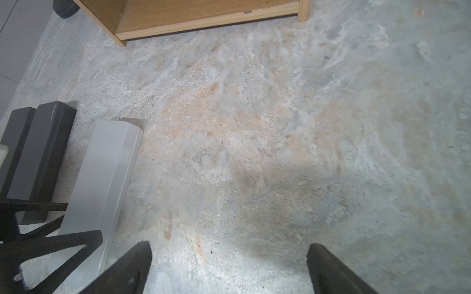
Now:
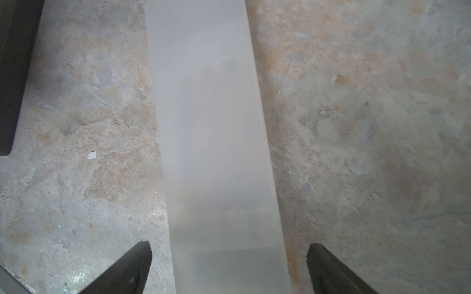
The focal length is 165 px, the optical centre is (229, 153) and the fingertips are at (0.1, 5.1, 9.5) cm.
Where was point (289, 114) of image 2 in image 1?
[187, 157]
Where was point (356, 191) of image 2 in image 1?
[224, 191]
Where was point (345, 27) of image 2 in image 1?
[207, 108]
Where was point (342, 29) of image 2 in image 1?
[206, 109]
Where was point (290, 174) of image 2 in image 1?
[191, 190]
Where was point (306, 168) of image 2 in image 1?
[199, 185]
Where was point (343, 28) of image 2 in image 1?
[206, 108]
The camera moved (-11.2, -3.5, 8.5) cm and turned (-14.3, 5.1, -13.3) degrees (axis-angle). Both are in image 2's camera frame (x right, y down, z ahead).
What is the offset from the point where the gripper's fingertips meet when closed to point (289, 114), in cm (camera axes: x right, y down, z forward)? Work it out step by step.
In image 1: (187, 157)
Lens distortion: small
Without the rotation = (187, 157) rotated by (14.3, -5.1, 13.3) degrees = (174, 103)
Shift in x = 174 - 289 = -115 px
Pixels from centre = 174 - 229 = -55 px
Depth = (focal length × move right - pixels from centre × move ahead) / shift = (165 × (-11.2) - (-55) × 8.5) / (-115) = (-1848 - (-467.5)) / (-115) = -1380.5 / (-115) = 12.0 cm
Right of the camera = (x - centre x) × depth / focal length = (289 - 229) × 12.0 / 165 = 4.4 cm
Down from the camera = (y - centre y) × depth / focal length = (114 - 153) × 12.0 / 165 = -2.8 cm
From the fingertips = (right, down, depth) - fingertips = (4.4, -2.8, 12.0) - (0.1, 5.1, 9.5) = (4.3, -7.9, 2.5) cm
Would closing now pinch that exact spot? no
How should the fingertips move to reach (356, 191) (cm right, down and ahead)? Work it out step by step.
In image 1: (224, 191)
Lens distortion: small
Without the rotation = (224, 191) rotated by (14.3, -5.1, 13.3) degrees = (206, 146)
Shift in x = 206 - 356 = -150 px
Pixels from centre = 206 - 229 = -23 px
Depth = (focal length × move right - pixels from centre × move ahead) / shift = (165 × (-11.2) - (-23) × 8.5) / (-150) = (-1848 - (-195.5)) / (-150) = -1652.5 / (-150) = 11.0 cm
Right of the camera = (x - centre x) × depth / focal length = (356 - 229) × 11.0 / 165 = 8.5 cm
Down from the camera = (y - centre y) × depth / focal length = (191 - 153) × 11.0 / 165 = 2.5 cm
From the fingertips = (right, down, depth) - fingertips = (8.5, 2.5, 11.0) - (0.1, 5.1, 9.5) = (8.4, -2.6, 1.5) cm
Would closing now pinch that exact spot? no
